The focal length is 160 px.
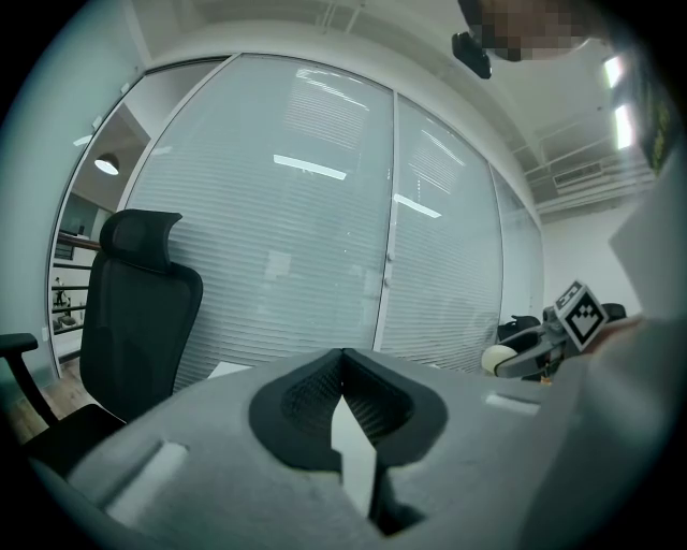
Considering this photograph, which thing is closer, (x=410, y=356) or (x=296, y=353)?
(x=296, y=353)

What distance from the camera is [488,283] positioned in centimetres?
86.8

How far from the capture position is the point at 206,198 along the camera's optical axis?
42.6cm

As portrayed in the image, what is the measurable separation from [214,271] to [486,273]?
1.417 meters

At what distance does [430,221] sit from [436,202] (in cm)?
13.3

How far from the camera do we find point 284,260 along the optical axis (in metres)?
0.506

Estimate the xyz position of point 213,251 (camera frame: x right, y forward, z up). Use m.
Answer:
(-0.420, 0.435, 0.067)

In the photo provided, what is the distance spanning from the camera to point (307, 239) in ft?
1.740

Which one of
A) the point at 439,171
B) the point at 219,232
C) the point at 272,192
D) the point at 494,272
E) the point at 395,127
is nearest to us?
the point at 219,232

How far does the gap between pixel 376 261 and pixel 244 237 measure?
1.537 feet

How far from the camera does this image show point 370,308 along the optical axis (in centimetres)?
58.8

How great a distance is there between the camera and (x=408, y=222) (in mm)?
657

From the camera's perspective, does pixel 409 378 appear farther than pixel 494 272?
No

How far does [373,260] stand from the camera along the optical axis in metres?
0.599

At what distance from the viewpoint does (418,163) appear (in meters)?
0.711

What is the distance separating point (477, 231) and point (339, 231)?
0.915 m

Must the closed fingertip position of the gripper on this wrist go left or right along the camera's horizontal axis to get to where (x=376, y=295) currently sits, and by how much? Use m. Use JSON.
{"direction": "right", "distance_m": 0.113}

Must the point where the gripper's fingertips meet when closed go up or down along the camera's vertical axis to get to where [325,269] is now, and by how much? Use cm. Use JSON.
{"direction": "up", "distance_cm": 6.6}

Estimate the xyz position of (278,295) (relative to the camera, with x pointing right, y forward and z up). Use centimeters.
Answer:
(-21.0, 49.5, -7.4)

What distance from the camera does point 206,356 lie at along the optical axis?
406 mm

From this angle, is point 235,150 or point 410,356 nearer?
point 235,150

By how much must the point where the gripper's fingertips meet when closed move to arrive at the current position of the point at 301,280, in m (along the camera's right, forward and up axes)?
(-0.148, 0.409, 0.027)

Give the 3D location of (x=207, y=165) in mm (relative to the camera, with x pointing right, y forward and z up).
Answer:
(-497, 421, 391)

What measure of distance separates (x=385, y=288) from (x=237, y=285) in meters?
0.512

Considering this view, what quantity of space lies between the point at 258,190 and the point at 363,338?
2.130ft

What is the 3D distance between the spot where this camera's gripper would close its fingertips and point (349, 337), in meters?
0.485

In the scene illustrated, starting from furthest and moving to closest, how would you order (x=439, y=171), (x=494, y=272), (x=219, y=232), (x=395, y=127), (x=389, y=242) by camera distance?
(x=494, y=272) → (x=439, y=171) → (x=395, y=127) → (x=389, y=242) → (x=219, y=232)
